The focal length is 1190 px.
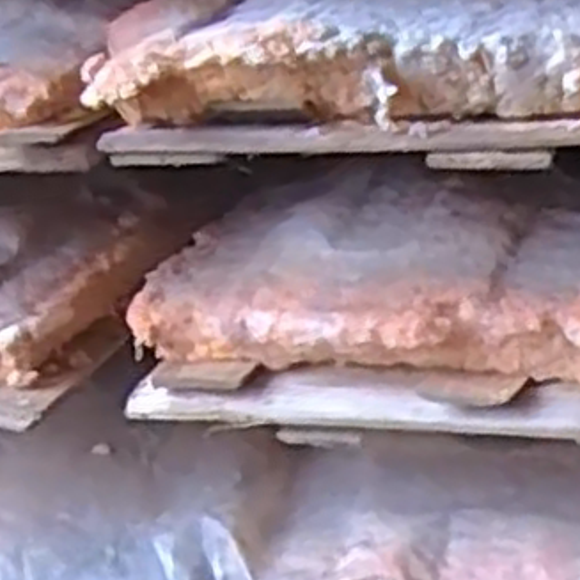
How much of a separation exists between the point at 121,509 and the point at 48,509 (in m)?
0.03

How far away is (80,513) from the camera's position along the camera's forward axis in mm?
443

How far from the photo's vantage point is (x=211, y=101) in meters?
0.32

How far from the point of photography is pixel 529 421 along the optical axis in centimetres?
33.6

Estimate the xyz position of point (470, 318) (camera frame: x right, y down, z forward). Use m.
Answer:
(0.052, 0.008, 0.343)

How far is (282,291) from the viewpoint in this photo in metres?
0.38

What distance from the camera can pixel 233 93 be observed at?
0.32 metres

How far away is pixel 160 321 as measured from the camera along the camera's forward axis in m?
0.39

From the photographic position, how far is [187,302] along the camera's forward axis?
1.275ft

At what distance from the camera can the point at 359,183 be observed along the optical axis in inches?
16.97

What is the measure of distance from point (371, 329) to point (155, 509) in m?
0.13

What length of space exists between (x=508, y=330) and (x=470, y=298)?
1.5 cm

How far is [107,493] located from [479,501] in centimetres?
13.7

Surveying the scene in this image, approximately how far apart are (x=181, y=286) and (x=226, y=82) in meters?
0.10

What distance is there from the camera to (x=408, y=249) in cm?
37.8

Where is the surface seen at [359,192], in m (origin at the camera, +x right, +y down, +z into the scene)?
(0.025, -0.035, 0.424)

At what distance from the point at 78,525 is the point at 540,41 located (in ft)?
0.81

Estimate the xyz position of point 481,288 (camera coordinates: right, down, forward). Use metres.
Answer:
(0.056, -0.001, 0.346)
